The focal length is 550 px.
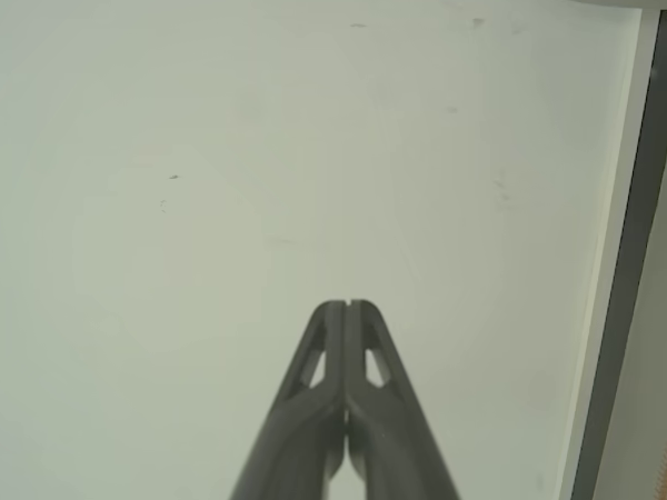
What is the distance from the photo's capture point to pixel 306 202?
663 mm

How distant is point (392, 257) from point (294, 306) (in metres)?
0.14

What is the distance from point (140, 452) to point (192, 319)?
9.27 inches

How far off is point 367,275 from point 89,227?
335 mm

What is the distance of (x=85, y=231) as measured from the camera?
0.66m

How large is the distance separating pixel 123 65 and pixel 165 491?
0.59 meters

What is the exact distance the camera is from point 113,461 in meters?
0.78

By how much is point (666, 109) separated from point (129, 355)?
2.394ft

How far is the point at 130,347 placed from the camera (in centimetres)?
71.9

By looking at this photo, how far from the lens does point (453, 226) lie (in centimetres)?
68.0

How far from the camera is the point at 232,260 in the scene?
68.4 centimetres

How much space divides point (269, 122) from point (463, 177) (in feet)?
0.77

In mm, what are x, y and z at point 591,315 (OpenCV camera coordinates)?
(361, 90, 736)

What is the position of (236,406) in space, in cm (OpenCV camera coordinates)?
(-13.6, 22.0, 76.0)

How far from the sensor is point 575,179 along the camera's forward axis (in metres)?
0.67

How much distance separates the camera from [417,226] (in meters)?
0.68

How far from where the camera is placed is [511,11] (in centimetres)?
59.9

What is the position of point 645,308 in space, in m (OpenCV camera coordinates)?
(0.403, 0.074, 0.675)
